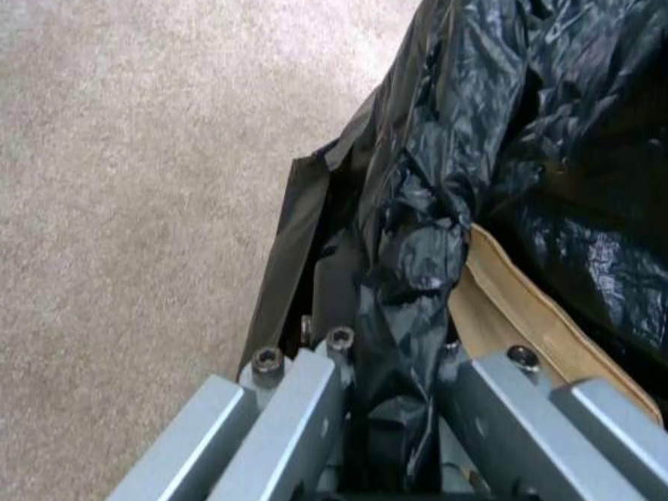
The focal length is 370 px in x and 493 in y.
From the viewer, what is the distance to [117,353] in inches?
11.95

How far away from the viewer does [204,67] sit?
0.48 meters

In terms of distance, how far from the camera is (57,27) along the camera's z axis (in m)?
0.41

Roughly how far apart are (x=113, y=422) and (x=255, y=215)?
20.5cm

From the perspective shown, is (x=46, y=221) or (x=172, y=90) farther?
(x=172, y=90)

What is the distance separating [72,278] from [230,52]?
31.1cm

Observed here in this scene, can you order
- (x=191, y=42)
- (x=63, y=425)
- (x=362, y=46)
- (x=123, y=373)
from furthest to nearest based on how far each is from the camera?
(x=362, y=46), (x=191, y=42), (x=123, y=373), (x=63, y=425)

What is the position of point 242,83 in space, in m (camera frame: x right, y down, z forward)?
(-0.123, -0.170, 0.495)

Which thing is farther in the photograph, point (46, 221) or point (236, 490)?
point (46, 221)

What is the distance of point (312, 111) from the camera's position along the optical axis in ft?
1.75

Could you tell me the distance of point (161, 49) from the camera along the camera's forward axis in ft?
1.50

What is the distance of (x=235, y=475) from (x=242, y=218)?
0.36 metres

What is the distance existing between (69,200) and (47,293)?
0.238 ft

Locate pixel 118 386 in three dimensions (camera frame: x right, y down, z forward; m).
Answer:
(-0.173, 0.082, 0.295)

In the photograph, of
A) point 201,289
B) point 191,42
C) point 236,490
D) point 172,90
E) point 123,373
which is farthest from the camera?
point 191,42

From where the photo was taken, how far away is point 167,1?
1.633 ft

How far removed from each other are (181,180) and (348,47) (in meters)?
0.38

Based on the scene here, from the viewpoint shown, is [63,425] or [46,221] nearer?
[63,425]

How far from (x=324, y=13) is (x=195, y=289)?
1.554 feet

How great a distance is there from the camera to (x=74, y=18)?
1.383 feet

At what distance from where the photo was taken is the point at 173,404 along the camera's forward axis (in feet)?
1.01

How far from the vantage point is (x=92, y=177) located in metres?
0.35

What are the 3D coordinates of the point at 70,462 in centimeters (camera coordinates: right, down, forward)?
(-19.1, 11.5, 26.4)
